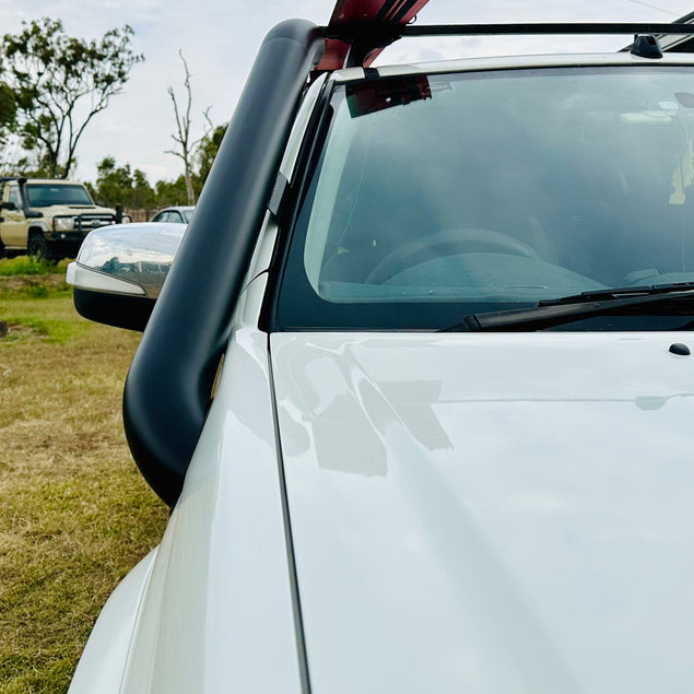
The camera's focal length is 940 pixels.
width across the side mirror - 0.22 m.
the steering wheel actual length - 0.33 m.
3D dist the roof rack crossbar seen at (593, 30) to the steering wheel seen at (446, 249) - 0.68 m.
